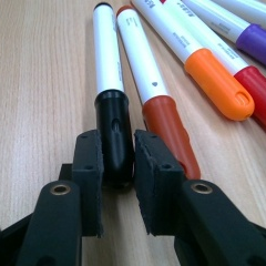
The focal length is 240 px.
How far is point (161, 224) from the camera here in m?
0.076

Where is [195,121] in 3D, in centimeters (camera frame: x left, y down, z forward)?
(-3.4, -0.6, 14.0)

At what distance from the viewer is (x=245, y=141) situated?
0.138 m

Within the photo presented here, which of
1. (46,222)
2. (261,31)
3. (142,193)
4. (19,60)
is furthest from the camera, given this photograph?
(261,31)

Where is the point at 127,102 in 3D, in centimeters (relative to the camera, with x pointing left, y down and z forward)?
(0.3, -1.4, 11.2)

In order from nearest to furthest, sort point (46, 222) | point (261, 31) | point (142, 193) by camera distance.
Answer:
point (46, 222) < point (142, 193) < point (261, 31)

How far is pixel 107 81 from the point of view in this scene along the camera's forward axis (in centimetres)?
11.4

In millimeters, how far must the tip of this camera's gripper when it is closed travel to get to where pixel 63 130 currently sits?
30

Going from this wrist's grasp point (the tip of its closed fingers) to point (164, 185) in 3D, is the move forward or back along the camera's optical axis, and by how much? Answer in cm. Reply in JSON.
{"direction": "back", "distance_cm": 4.0}

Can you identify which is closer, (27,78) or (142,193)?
(142,193)

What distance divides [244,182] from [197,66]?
2.75 inches

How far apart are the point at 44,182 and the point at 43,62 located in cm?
8.0

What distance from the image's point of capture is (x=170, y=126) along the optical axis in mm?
101

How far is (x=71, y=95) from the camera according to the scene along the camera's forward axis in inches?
5.27

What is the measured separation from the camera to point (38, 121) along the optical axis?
120 mm

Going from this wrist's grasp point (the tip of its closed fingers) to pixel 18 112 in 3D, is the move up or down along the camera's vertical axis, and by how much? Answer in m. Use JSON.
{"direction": "up", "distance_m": 0.018}

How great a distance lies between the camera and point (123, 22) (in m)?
0.170

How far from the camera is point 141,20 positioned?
187mm

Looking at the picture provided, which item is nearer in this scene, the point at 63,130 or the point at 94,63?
the point at 63,130

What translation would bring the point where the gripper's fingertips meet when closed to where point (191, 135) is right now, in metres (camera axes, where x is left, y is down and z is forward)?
(-0.038, -0.005, 0.021)

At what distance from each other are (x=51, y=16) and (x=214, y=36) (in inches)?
4.55

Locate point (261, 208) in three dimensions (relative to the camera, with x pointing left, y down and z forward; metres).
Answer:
(-0.057, 0.034, 0.118)

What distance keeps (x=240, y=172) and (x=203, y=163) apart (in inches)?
0.73

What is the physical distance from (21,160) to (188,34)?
129 mm

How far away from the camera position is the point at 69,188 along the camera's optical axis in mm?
66

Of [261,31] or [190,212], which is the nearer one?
[190,212]

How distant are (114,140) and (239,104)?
79 mm
